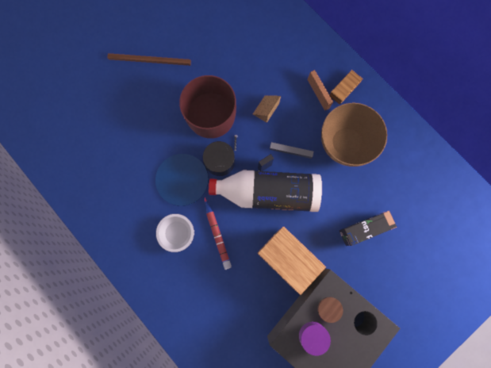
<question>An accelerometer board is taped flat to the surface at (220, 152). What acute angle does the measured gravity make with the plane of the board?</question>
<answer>~90°</answer>
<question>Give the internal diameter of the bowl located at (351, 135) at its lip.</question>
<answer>~115 mm</answer>
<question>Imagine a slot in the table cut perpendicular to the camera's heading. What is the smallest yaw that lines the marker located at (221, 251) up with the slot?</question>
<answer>~71°</answer>
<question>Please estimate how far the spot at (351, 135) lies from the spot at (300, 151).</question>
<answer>~110 mm</answer>
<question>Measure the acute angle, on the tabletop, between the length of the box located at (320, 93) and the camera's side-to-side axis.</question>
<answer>~63°</answer>
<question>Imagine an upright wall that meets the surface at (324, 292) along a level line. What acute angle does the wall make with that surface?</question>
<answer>~89°</answer>
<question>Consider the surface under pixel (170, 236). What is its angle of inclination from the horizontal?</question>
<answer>~1°</answer>
